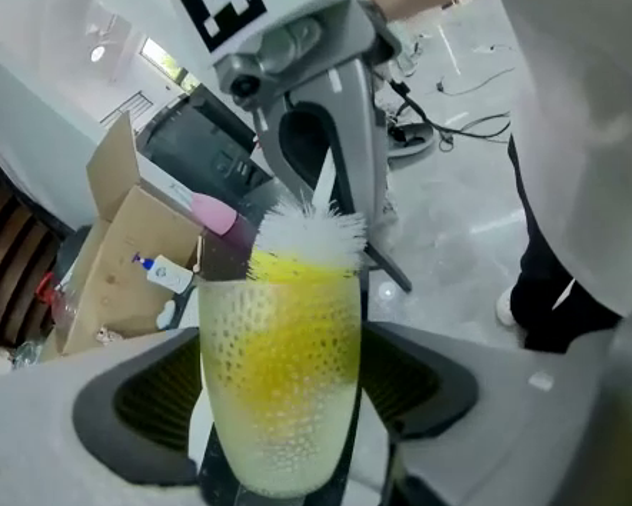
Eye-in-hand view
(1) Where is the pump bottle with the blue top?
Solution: It is in the open cardboard box on the left.
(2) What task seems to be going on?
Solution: A cup seems to be getting cleaned with a bristled brush.
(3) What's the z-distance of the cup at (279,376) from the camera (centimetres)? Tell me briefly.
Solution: I'd say 9.0 cm.
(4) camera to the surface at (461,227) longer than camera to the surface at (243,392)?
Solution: yes
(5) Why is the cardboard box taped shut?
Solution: It isn't; the box is open.
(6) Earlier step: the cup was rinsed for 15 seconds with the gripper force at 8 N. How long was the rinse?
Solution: 15 seconds
